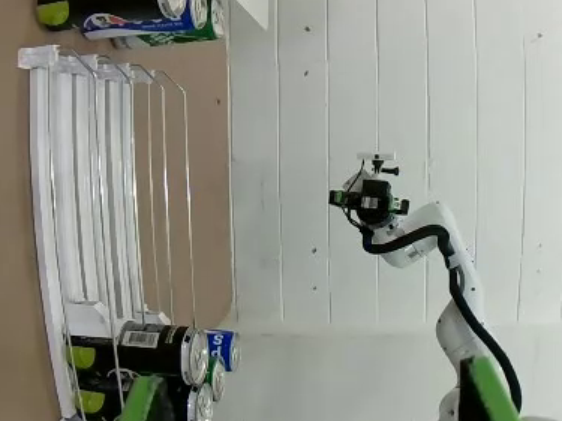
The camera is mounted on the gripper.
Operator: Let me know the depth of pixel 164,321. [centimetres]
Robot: 67.9 centimetres
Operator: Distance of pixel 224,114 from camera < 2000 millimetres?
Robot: yes
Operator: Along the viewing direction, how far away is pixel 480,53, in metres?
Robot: 1.911 metres
